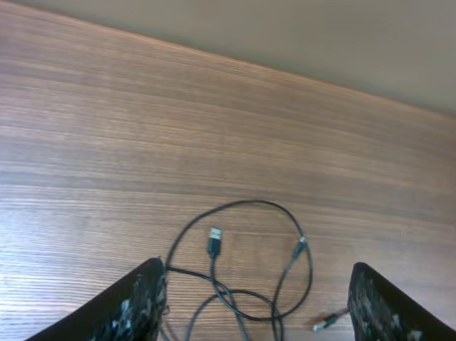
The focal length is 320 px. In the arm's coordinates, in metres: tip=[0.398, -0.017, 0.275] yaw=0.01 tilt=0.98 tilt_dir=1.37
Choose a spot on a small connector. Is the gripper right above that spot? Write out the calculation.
Small connector: pixel (216, 232)
Going straight down, the gripper lands at: (177, 317)
Error right in the picture ≈ 0.033 m
Error up in the picture ≈ 0.093 m
Picture right, in the arm's axes = (cos(yaw), sin(yaw)) = (cos(0.01), sin(0.01)) = (1.000, 0.010)
Picture up, in the arm's axes = (-sin(yaw), cos(yaw)) = (-0.010, 1.000)
Move = error right * picture right + error up * picture up = 0.033 * (1.000, 0.010) + 0.093 * (-0.010, 1.000) = (0.032, 0.093) m
Goal = tip + move = (0.398, -0.017) + (0.032, 0.093) = (0.430, 0.076) m
Distance to move = sqrt(0.032^2 + 0.093^2) = 0.098 m
Lined up (within 0.02 m)? 0.098 >= 0.02, so no
